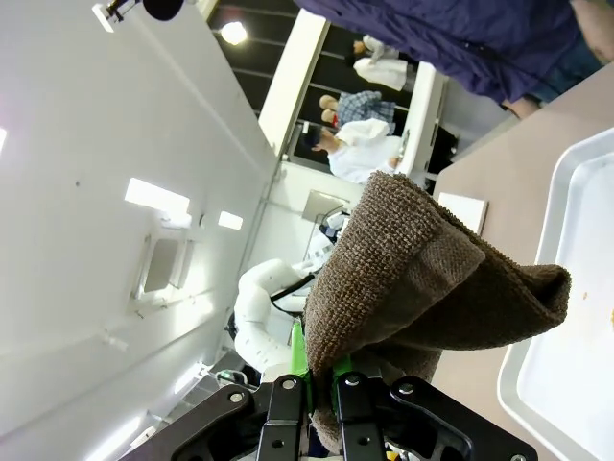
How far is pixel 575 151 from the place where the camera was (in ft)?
1.184

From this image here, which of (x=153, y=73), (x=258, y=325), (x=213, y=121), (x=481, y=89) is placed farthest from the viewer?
(x=213, y=121)

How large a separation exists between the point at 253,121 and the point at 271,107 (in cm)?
151.3

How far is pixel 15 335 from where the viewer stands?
4.571 feet

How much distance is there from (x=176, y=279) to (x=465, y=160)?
10.238 feet

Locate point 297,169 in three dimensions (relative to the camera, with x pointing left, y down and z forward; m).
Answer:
(0.159, -1.158, 5.865)

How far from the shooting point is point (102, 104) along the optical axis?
172.2 centimetres

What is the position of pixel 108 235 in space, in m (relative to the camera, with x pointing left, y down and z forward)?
(1.377, -0.016, 2.175)

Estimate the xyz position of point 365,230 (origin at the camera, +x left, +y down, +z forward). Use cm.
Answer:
(-1.7, -0.2, 10.2)

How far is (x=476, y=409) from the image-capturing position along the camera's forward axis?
0.471 meters

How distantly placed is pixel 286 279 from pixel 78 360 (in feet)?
6.376

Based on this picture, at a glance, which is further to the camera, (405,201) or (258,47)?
(258,47)

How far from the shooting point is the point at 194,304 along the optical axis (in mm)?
4039

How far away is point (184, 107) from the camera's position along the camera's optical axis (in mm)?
2675

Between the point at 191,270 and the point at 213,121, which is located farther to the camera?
the point at 191,270

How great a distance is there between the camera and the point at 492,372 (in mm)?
467

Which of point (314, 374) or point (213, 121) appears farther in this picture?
point (213, 121)

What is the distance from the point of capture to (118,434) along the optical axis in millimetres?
2672

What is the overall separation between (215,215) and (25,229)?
8.794ft

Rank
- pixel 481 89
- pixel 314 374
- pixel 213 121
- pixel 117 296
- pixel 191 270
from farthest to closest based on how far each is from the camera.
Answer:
pixel 191 270 → pixel 213 121 → pixel 117 296 → pixel 481 89 → pixel 314 374

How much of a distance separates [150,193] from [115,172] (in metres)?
0.497

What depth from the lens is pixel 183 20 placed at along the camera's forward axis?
2.175m

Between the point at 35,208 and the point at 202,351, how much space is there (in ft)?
12.306
